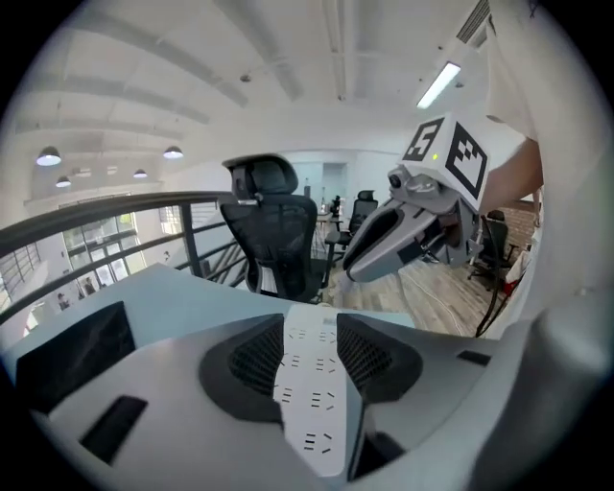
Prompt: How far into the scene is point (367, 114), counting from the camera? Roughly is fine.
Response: Roughly 260 centimeters from the viewpoint.

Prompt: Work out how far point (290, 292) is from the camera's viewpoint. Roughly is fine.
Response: Depth: 81 centimeters.

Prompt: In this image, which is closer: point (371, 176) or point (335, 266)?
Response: Point (335, 266) is nearer the lens.

